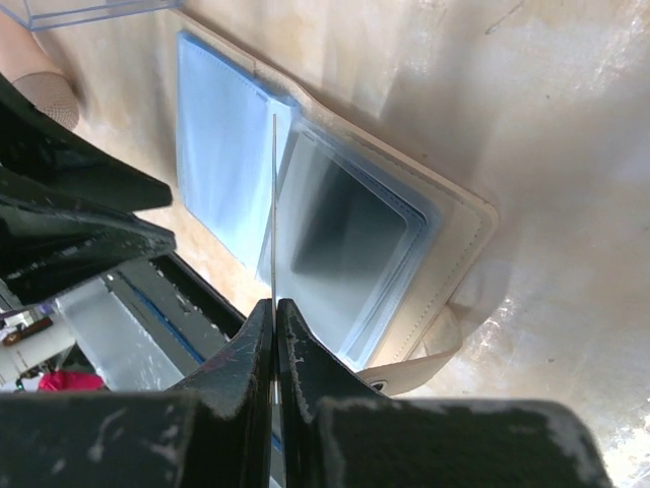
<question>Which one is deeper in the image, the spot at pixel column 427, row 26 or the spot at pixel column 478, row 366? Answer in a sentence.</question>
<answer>Between the spot at pixel column 478, row 366 and the spot at pixel column 427, row 26, the greater distance from the camera belongs to the spot at pixel column 478, row 366.</answer>
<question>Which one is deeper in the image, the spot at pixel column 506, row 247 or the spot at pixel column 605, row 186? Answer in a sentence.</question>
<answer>Between the spot at pixel column 605, row 186 and the spot at pixel column 506, row 247, the greater distance from the camera belongs to the spot at pixel column 506, row 247.</answer>
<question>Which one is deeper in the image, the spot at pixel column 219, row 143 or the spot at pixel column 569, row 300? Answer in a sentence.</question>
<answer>Between the spot at pixel column 569, row 300 and the spot at pixel column 219, row 143, the greater distance from the camera belongs to the spot at pixel column 219, row 143.</answer>
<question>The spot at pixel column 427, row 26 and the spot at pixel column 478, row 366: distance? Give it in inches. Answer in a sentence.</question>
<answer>The 3D distance between the spot at pixel column 427, row 26 and the spot at pixel column 478, row 366 comes to 4.2 inches.</answer>
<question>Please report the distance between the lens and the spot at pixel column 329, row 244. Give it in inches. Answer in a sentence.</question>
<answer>The range from the camera to the spot at pixel column 329, row 244 is 6.7 inches.</answer>
